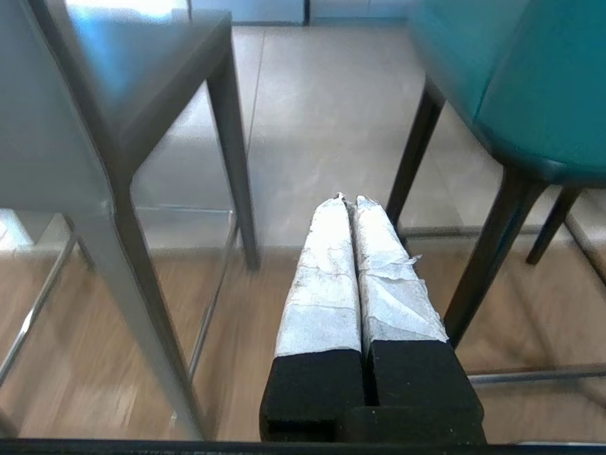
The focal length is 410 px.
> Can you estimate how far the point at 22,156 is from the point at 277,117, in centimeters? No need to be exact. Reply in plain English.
Going straight from the point at 277,117 to the point at 22,156 covers 134 centimeters.
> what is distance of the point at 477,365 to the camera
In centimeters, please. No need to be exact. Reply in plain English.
Along the camera's viewing axis, the point at 477,365 is 83 centimeters out.
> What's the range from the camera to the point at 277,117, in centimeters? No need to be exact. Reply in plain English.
Looking through the camera, the point at 277,117 is about 158 centimeters away.
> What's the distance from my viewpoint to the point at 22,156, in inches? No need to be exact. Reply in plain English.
The depth of the point at 22,156 is 12 inches.
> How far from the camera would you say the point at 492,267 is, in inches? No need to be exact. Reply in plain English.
Measured from the camera, the point at 492,267 is 20 inches away.
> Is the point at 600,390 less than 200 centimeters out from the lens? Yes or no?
yes
